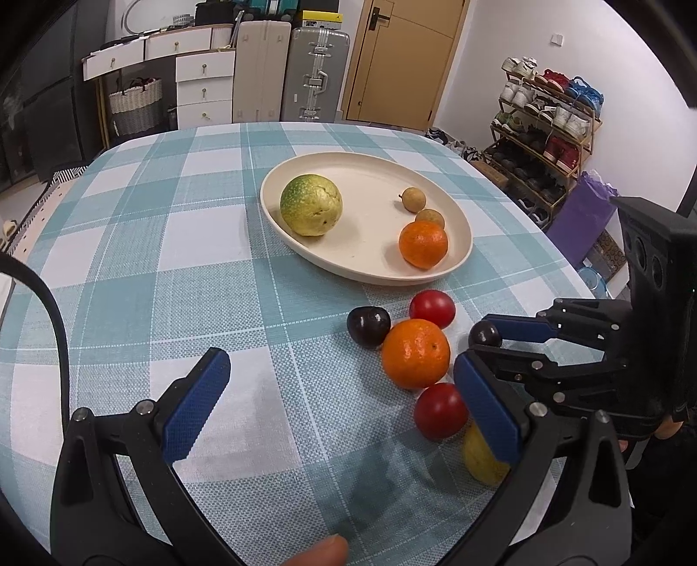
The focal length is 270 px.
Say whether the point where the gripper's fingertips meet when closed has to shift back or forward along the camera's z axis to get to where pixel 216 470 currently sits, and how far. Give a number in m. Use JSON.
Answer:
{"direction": "back", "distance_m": 0.020}

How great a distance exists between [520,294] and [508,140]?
2.18 meters

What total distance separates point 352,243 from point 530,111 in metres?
1.99

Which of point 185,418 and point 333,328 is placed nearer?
point 185,418

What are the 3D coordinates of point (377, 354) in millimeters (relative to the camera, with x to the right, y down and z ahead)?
(26, 60, 188)

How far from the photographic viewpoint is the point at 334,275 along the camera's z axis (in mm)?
231

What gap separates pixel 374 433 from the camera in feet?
0.48

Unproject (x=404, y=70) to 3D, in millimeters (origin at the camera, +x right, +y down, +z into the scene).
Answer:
(640, -2064, 2101)

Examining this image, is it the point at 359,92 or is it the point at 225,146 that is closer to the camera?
the point at 225,146

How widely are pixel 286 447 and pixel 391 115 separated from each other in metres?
3.03

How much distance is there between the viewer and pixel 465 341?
210 mm

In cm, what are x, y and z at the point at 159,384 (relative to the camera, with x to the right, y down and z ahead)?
(-12.2, 7.5, 13.7)

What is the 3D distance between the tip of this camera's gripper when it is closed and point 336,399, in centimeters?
5.5

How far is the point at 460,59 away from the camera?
2.09m

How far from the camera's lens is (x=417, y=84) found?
2.27 m

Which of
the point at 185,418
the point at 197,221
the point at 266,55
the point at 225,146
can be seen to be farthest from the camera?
the point at 266,55

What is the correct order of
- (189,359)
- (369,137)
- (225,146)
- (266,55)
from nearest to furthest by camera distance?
(189,359) → (225,146) → (369,137) → (266,55)

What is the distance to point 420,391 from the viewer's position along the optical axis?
6.78 inches

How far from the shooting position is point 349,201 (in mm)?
306

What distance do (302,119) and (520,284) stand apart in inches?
68.39

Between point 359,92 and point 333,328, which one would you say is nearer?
point 333,328

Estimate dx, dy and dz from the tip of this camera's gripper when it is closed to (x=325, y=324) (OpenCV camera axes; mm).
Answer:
(-12, 4, 66)

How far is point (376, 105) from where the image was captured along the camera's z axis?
2.36 meters

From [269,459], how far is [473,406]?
116mm

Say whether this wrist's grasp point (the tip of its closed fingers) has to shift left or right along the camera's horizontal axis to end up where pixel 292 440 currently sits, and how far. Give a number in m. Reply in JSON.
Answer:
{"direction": "left", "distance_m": 0.029}

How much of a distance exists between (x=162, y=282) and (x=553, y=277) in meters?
0.49

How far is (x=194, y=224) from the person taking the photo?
24.2cm
